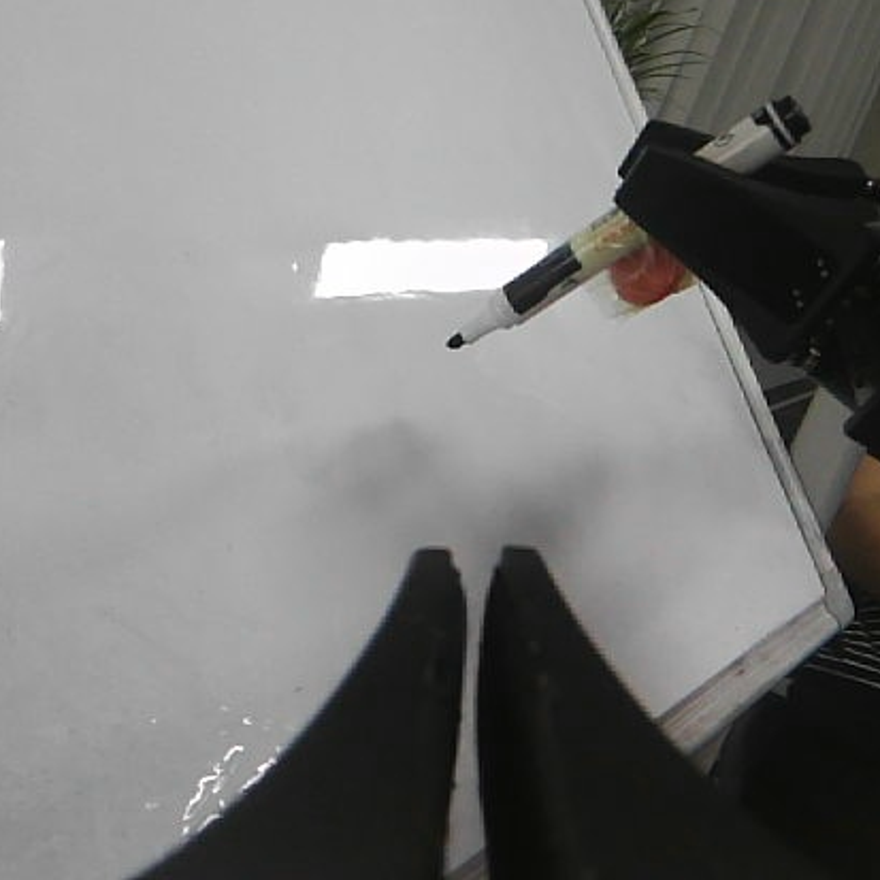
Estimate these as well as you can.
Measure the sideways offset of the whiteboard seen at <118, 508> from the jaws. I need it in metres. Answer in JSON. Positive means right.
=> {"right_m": -0.097}
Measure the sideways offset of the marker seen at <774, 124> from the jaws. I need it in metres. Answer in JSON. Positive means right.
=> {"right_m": 0.090}
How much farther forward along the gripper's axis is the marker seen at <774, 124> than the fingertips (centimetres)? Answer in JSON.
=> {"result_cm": 21.2}
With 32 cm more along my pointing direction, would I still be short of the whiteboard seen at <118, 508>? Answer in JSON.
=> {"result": false}
